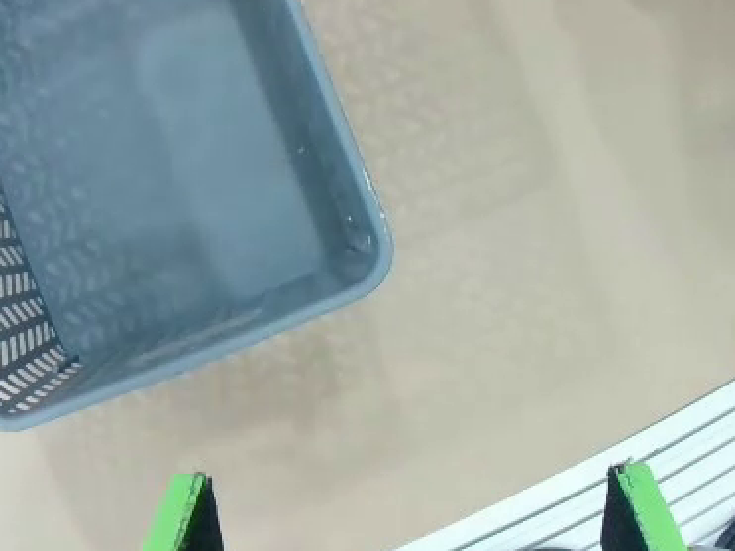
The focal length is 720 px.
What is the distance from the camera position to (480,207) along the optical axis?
0.454 metres

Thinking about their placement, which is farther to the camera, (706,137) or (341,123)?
(706,137)

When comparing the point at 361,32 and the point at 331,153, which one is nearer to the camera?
the point at 331,153

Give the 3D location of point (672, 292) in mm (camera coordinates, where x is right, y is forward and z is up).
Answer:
(212, 469, -13)

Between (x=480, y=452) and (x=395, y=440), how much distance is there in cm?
5.8

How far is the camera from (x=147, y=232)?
43.4 cm

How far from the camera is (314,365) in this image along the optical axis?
1.485 feet

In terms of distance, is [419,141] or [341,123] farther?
[419,141]

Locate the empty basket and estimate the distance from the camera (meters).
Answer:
(102, 113), 0.427 meters

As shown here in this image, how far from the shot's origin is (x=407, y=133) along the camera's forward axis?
44.7 cm

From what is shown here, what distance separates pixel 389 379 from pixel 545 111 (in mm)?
202

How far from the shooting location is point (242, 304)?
43.8cm

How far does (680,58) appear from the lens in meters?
0.458

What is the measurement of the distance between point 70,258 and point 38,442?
0.420ft

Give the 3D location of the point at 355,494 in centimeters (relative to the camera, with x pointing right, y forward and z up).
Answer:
(-0.8, 46.0, -14.5)

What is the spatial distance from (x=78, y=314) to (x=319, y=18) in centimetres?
24.4

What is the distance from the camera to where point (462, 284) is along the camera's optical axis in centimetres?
45.6

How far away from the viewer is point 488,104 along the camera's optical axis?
45.0 cm
